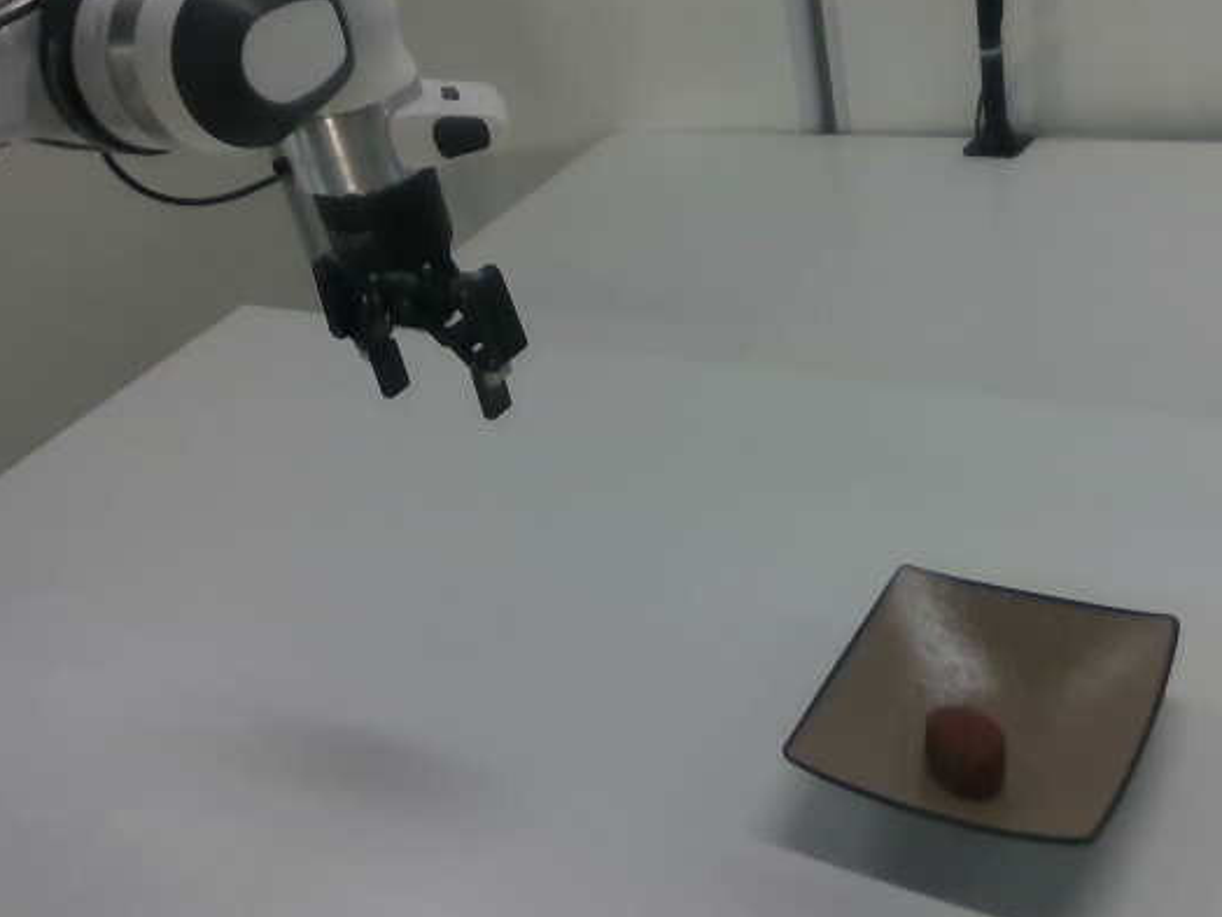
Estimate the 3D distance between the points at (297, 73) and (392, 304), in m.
0.20
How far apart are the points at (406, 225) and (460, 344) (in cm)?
8.3
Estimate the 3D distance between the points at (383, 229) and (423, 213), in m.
0.03
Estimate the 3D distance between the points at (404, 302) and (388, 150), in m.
0.10
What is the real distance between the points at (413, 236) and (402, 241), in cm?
0.8
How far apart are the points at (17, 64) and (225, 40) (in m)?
0.12
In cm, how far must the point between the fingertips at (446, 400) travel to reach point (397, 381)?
4.4
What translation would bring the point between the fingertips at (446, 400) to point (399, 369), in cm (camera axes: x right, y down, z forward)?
-3.5, -2.1, 2.0
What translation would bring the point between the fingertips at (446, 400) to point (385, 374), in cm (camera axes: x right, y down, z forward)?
-4.3, -1.8, 1.0
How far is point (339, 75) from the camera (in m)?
0.75
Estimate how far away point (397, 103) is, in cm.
80.7
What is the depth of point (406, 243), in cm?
84.7
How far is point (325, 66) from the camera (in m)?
0.74
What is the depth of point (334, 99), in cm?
78.6
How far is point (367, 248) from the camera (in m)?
0.84
